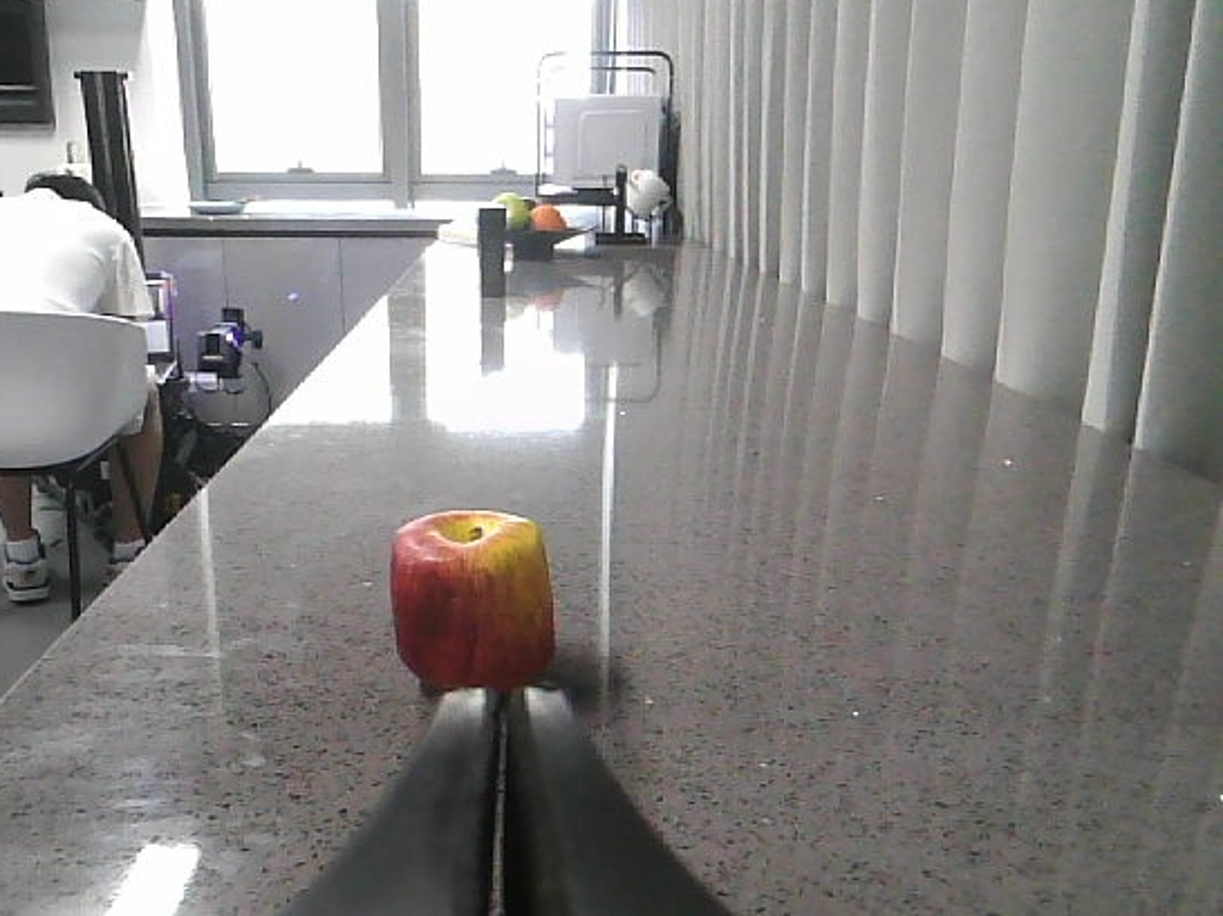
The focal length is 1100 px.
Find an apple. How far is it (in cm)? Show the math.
Position in the image: (473, 614)
Edge pixels: (393, 600), (552, 600)
Size in pixels = 552 − 393 = 159 px
True size ≈ 6.1 cm
Depth = focal length × true size ÷ size in pixels = 1100 × 6.1 ÷ 159 = 42.2 cm
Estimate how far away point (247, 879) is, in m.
0.334
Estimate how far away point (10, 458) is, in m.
2.318
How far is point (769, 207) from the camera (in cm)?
204.9
